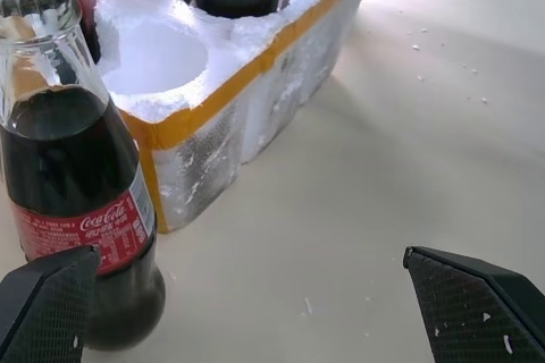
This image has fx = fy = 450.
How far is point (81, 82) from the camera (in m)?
0.13
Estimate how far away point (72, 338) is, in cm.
8.4
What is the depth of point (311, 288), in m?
0.25
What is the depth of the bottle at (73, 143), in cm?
14.1
